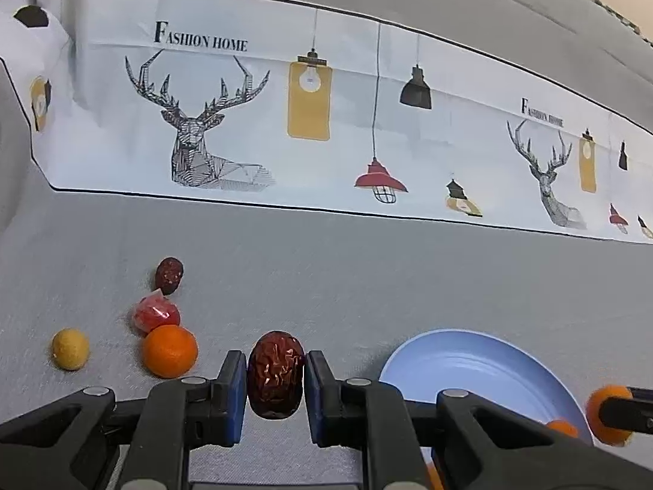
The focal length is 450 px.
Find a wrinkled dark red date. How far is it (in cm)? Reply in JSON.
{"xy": [274, 373], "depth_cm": 14.1}
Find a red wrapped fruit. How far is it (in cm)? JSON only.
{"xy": [155, 314], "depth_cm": 30.7}
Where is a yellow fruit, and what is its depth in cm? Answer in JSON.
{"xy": [70, 349], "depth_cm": 26.5}
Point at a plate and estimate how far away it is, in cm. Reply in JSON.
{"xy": [471, 362], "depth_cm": 35.4}
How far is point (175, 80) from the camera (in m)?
0.546
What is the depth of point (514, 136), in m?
0.694
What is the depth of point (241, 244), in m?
0.442
